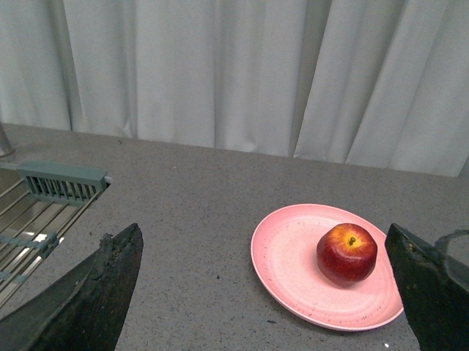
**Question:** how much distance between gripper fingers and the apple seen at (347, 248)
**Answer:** about 31.9 cm

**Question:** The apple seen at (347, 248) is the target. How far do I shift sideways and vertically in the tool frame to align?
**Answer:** right by 13.8 cm and down by 20.1 cm

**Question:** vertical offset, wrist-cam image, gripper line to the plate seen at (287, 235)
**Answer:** down by 25.8 cm

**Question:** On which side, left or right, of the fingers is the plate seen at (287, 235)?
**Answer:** right

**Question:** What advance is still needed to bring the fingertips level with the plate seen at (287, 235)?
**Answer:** about 29.7 cm

